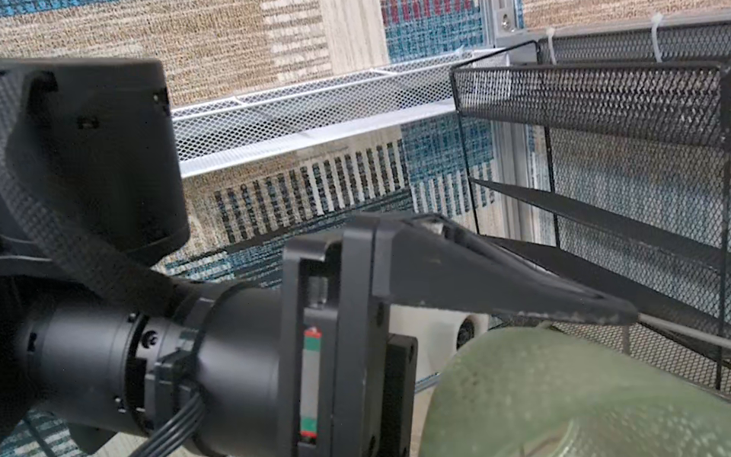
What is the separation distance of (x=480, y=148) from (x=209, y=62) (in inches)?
14.42

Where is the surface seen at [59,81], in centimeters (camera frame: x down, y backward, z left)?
(-3.6, -15.2, 8.0)

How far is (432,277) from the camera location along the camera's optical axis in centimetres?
13.3

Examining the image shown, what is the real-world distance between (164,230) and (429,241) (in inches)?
3.70

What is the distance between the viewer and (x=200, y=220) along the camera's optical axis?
0.627 meters

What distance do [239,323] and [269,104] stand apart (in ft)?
1.459

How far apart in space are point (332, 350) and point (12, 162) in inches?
3.76

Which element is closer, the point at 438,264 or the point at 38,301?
the point at 438,264

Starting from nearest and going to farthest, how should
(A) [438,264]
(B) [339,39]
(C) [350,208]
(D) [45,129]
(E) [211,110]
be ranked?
(A) [438,264]
(D) [45,129]
(E) [211,110]
(B) [339,39]
(C) [350,208]

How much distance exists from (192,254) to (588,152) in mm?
486

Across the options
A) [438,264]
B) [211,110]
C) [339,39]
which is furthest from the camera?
[339,39]

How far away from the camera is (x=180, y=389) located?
16.2 cm

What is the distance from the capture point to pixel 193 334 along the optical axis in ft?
0.538

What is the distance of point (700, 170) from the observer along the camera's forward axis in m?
0.480

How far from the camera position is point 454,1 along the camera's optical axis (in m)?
0.679

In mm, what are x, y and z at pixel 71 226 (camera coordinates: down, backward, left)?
(1, -155, 81)

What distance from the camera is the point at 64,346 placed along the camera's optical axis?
176 mm

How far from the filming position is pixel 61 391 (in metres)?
0.177

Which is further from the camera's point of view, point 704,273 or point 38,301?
point 704,273

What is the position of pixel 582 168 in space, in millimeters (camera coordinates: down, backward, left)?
(-68, -628, -275)

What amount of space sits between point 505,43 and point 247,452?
0.603 m

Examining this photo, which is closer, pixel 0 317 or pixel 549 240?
pixel 0 317

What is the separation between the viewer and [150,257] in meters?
0.176
